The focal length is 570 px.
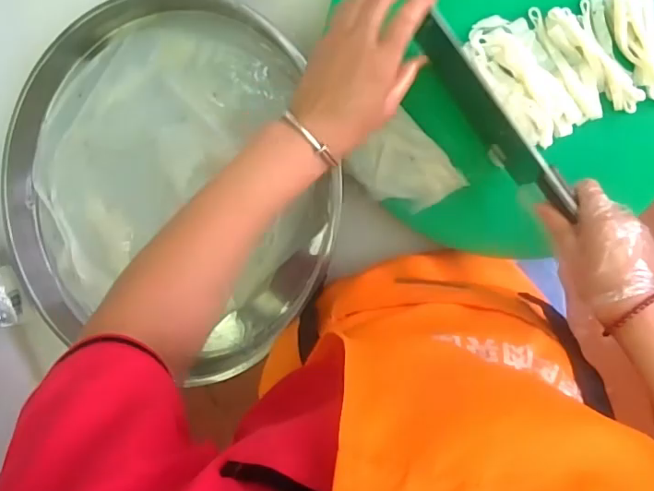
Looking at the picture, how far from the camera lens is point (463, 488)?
0.659 ft

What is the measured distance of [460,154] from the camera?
1.823 feet

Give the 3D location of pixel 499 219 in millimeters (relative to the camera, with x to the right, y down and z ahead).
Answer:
(173, -26, 550)

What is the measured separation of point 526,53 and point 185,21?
1.273 ft

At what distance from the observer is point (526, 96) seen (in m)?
0.522

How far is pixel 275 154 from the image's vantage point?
43.4 centimetres

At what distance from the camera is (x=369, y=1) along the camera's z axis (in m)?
0.417

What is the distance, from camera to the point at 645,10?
505mm

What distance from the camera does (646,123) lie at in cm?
51.9

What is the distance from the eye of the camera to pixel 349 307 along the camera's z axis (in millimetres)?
477

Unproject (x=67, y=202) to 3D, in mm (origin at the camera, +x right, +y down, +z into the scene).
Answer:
(-328, -44, 650)

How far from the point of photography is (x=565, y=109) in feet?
1.714

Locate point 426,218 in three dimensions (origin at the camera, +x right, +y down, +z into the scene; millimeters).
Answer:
(99, -27, 561)
